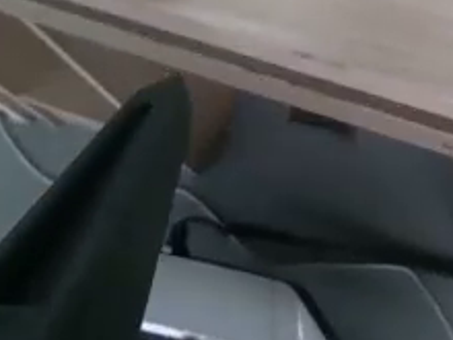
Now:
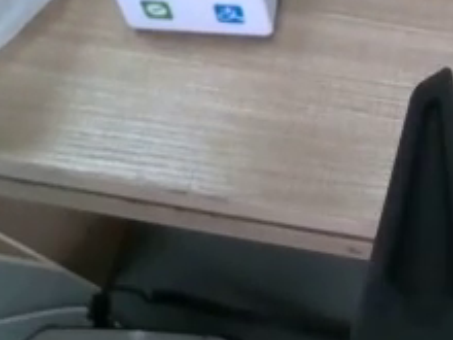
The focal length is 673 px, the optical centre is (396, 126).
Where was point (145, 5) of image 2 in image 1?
out of view
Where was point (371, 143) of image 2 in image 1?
out of view
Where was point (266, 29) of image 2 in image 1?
out of view
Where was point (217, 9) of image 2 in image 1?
out of view
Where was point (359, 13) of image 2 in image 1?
out of view
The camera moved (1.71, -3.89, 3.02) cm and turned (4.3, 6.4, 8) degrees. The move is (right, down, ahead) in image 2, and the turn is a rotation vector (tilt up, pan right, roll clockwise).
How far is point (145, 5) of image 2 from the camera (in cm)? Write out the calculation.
In image 1: out of view, so can't triangulate
Estimated depth ≈ 40.5 cm
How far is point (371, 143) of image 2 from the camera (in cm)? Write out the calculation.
In image 1: out of view, so can't triangulate
Estimated depth ≈ 39.7 cm
